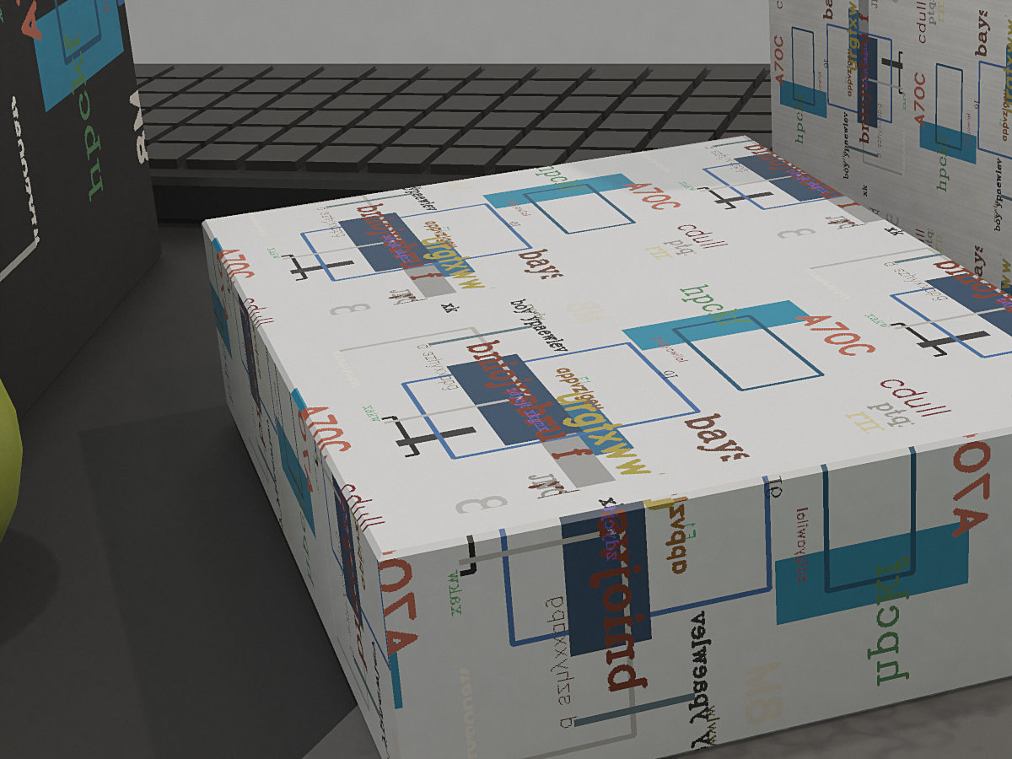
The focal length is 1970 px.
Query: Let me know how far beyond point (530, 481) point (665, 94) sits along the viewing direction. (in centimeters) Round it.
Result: 31
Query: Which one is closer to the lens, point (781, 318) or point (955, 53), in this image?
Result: point (781, 318)
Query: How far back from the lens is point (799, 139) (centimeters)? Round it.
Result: 49
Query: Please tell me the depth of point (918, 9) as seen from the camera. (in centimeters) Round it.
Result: 43
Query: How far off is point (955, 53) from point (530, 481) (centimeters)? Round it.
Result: 19
